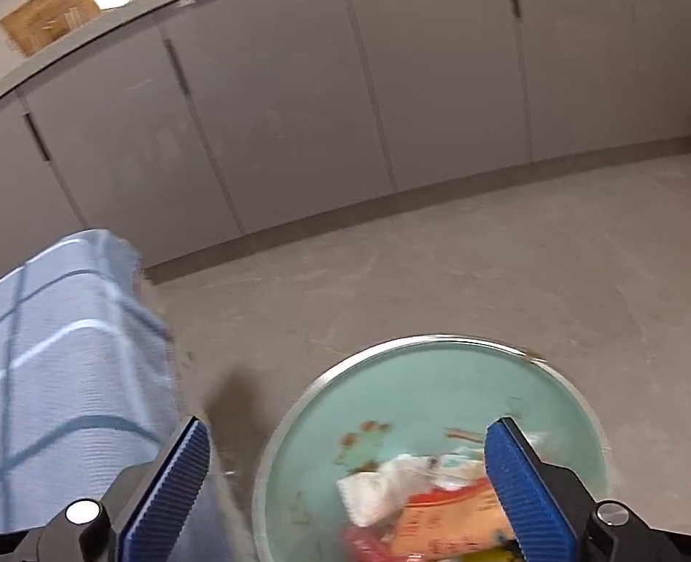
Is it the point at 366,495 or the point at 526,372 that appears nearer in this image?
the point at 526,372

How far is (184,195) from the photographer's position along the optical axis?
3.695ft

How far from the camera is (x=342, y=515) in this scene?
0.351m

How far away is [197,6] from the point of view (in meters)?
0.849

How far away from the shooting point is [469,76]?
102.7cm

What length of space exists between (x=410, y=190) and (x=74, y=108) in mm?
929

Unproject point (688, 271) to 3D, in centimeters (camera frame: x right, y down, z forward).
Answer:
(79.7, -3.7, 82.0)

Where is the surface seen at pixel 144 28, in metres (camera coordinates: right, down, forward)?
(-0.468, -0.599, 0.854)

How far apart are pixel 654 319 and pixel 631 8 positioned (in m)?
0.895

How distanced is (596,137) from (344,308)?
91.9cm

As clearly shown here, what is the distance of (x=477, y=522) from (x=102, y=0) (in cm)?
178.2

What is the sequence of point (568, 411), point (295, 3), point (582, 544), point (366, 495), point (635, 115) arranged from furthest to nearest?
1. point (635, 115)
2. point (295, 3)
3. point (366, 495)
4. point (568, 411)
5. point (582, 544)

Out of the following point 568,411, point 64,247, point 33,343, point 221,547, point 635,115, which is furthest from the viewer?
point 635,115

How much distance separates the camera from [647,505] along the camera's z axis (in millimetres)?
491

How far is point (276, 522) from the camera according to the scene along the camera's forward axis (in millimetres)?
254

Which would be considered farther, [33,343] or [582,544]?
[33,343]

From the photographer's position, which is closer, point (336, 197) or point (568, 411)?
point (568, 411)

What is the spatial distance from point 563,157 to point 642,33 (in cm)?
49.1

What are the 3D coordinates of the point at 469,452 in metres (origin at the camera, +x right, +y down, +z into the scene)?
(0.114, 0.156, 0.379)

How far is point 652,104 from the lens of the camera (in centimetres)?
108.8

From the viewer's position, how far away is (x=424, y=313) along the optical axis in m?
0.937

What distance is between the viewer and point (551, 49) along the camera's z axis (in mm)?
986

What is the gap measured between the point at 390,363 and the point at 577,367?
57.6cm
